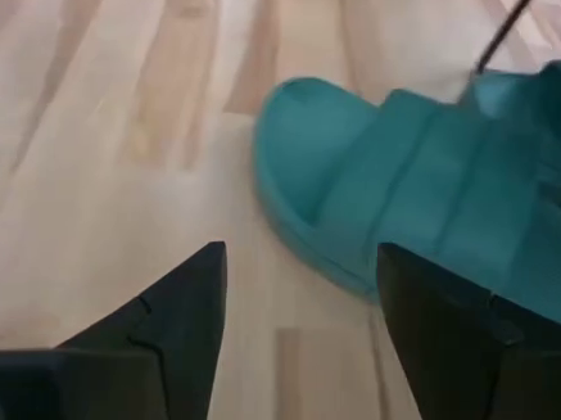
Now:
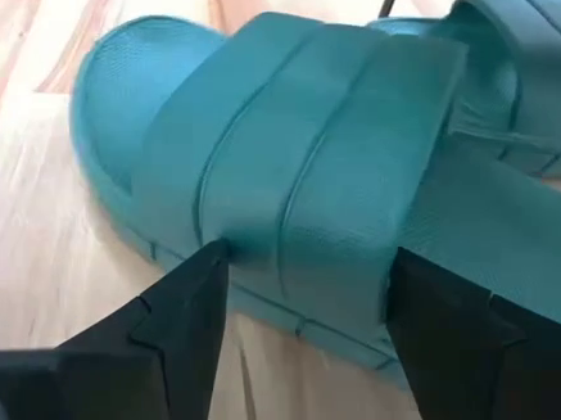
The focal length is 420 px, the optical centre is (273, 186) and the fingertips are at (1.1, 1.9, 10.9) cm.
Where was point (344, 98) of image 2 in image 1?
[464, 176]
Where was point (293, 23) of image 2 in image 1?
[419, 105]
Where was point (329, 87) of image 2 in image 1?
[452, 166]
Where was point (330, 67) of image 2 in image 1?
[451, 150]
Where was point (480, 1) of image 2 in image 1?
out of view
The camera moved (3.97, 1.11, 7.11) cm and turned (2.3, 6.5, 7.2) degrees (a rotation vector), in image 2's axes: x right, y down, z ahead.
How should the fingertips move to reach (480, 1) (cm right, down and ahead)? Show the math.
Match in image 1: out of view, so can't triangulate
Depth by eye ≈ 20.5 cm
Right of the camera ≈ 10.3 cm
Down from the camera ≈ -9.1 cm
Offset = (right, down, depth) - fingertips = (10.3, -9.1, 20.5) - (1.1, 1.9, 10.9) = (9.2, -11.0, 9.6) cm
If I closed now, would that point be between the fingertips? no
